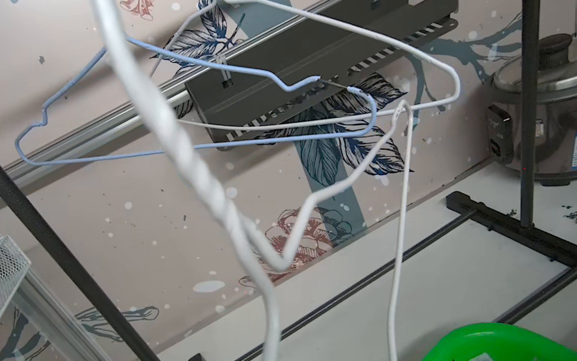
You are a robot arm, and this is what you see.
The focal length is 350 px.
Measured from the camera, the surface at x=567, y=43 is 643 mm away.
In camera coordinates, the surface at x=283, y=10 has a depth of 625 mm.
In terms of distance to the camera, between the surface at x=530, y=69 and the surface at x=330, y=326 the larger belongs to the surface at x=330, y=326.
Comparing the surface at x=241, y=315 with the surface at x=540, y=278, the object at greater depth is the surface at x=241, y=315.
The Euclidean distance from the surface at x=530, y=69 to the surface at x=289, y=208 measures 432 mm.
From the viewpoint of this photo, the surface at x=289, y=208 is 738 mm away.
